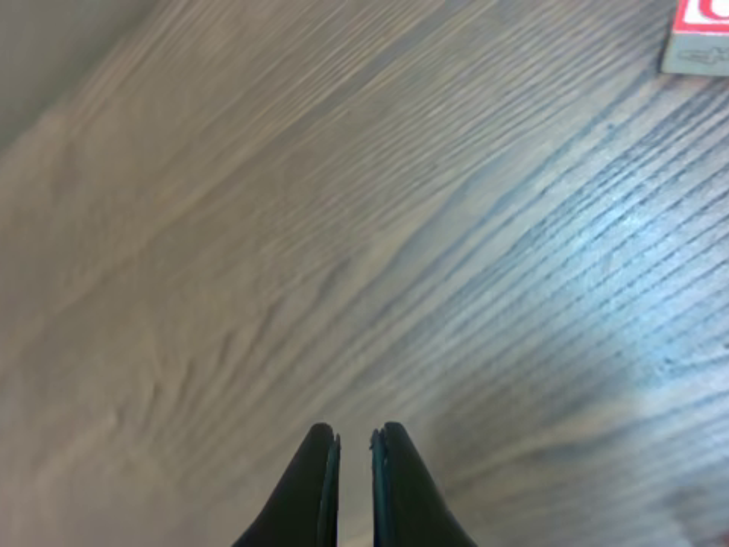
Where in the image can you see the red-faced cube? (x=717, y=31)
